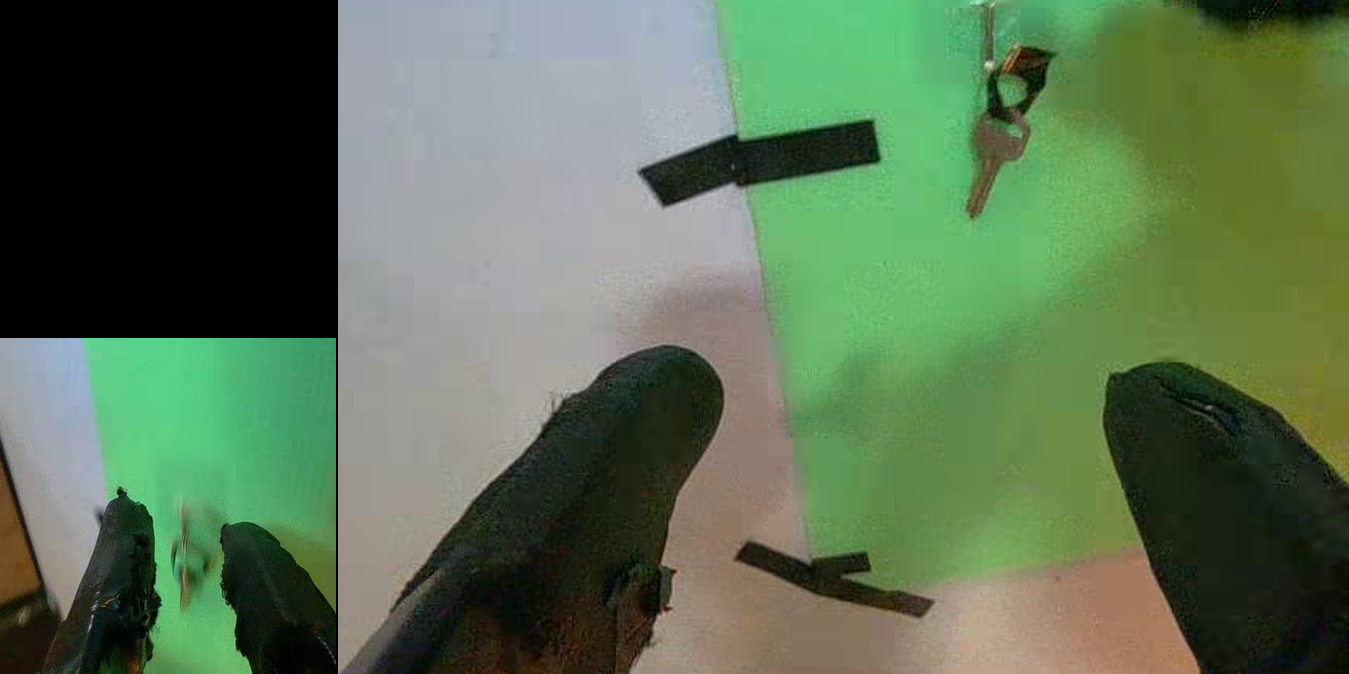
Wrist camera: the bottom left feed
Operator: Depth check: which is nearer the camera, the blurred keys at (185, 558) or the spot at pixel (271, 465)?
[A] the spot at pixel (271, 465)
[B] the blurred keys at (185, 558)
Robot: [A] the spot at pixel (271, 465)
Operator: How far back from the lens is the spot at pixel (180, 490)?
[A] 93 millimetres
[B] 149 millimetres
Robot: [B] 149 millimetres
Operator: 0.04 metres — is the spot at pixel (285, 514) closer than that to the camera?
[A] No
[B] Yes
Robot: [A] No
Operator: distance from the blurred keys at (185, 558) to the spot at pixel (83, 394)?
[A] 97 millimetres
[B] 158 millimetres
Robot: [B] 158 millimetres
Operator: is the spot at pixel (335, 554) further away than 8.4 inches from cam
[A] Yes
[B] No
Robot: [B] No
